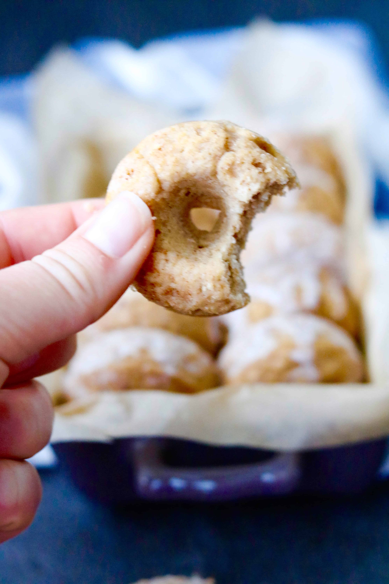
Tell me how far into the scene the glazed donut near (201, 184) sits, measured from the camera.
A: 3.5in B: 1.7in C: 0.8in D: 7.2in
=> D
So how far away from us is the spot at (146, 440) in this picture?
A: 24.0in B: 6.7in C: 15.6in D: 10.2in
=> D
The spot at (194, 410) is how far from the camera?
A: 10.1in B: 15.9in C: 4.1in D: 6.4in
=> A
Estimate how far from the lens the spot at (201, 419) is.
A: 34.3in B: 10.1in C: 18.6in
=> B
